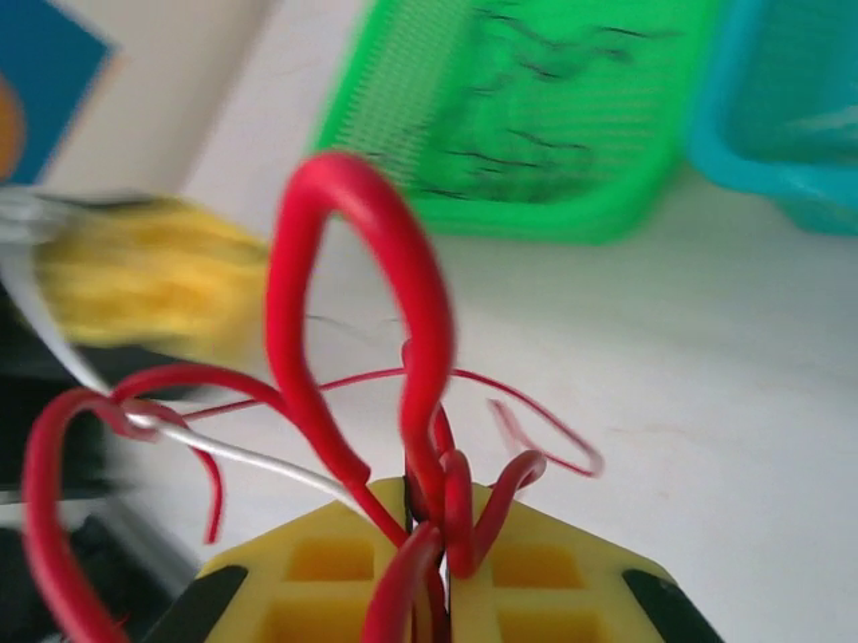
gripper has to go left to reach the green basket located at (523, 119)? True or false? false
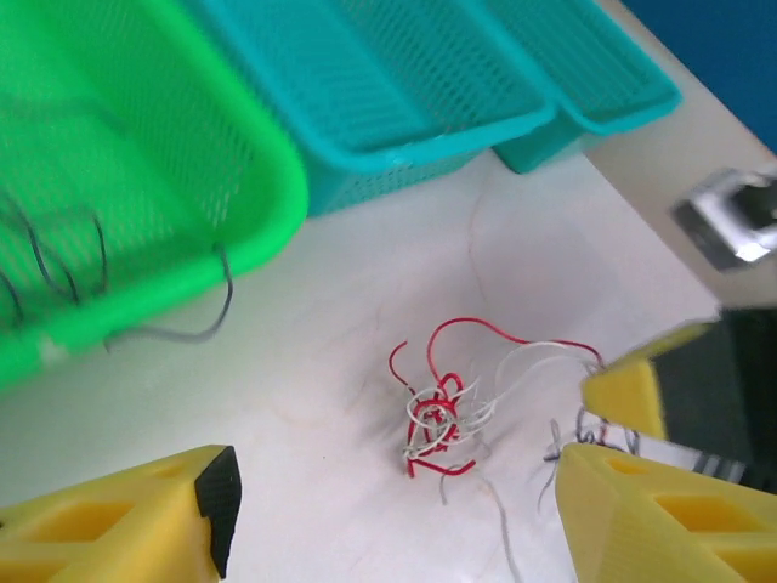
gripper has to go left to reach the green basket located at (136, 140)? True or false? true
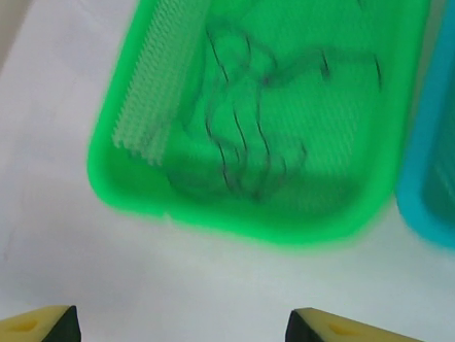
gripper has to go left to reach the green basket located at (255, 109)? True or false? false
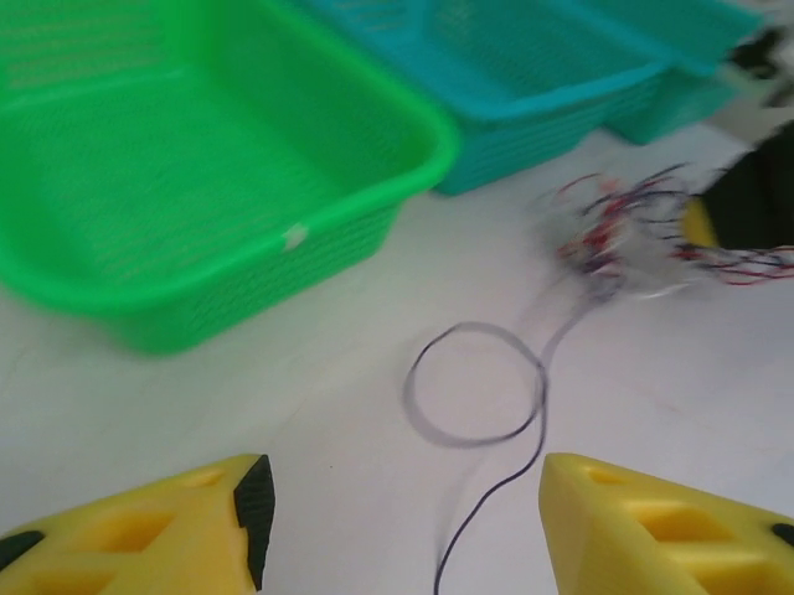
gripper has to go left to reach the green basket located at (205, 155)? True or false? true
